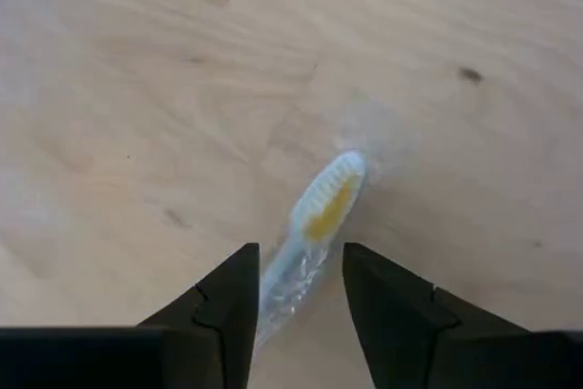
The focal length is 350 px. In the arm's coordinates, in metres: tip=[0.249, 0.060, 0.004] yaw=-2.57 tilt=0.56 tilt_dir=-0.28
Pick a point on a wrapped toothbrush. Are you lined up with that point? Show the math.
Wrapped toothbrush: pixel (310, 243)
Where the gripper would land: (313, 252)
Offset right in the image ~ -0.001 m
Offset up in the image ~ 0.003 m
Image right, in the arm's axes = (cos(yaw), sin(yaw)) = (cos(-2.57), sin(-2.57)) = (-0.841, -0.541)
Image up, in the arm's axes = (-sin(yaw), cos(yaw)) = (0.541, -0.841)
Move = offset right * image right + offset up * image up = -0.001 * (-0.841, -0.541) + 0.003 * (0.541, -0.841) = (0.002, -0.002) m
Target = tip + move = (0.249, 0.060) + (0.002, -0.002) = (0.251, 0.058) m
Length of the move = sqrt(0.002**2 + (-0.002)**2) = 0.003 m
Lined up (within 0.02 m)? 0.003 < 0.02, so yes
